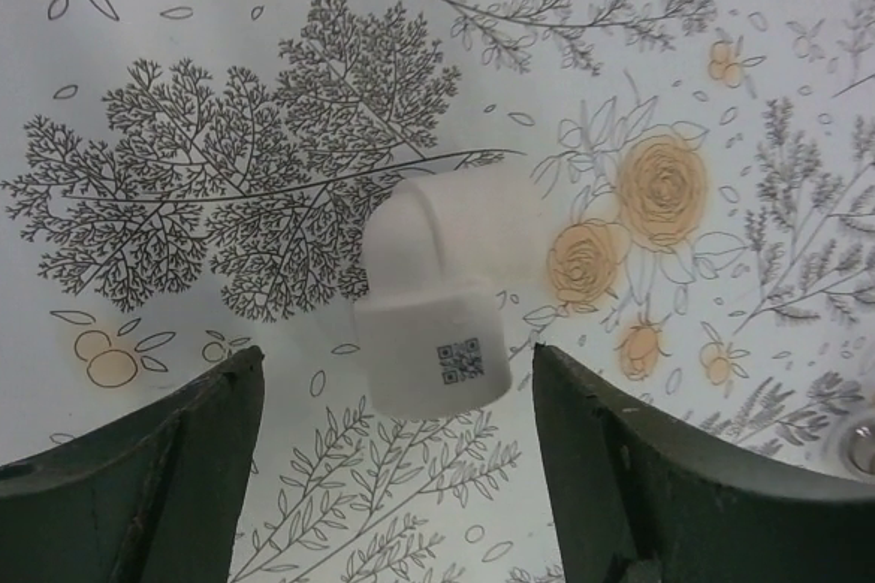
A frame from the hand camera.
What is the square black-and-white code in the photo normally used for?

It is normally scanned by a camera to identify something or read stored information.

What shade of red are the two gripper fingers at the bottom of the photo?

They aren't red; they're black.

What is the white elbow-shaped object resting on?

It is resting on a pale surface printed with leaves and flowers.

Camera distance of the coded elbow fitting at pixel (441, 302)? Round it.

5 in

